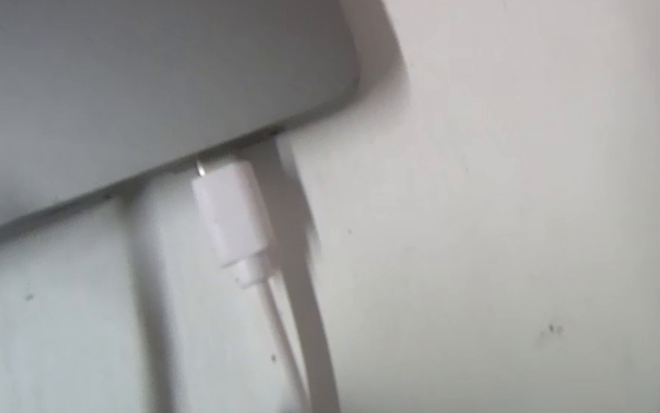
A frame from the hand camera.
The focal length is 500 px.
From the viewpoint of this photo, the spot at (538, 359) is 105 millimetres away.
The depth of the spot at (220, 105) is 105 millimetres.
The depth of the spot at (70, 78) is 106 millimetres.
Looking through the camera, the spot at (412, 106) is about 114 millimetres away.
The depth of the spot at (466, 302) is 107 millimetres.
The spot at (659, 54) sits 116 millimetres from the camera.
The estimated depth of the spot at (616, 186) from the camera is 111 millimetres.
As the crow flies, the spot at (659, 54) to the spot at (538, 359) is 82 millimetres.
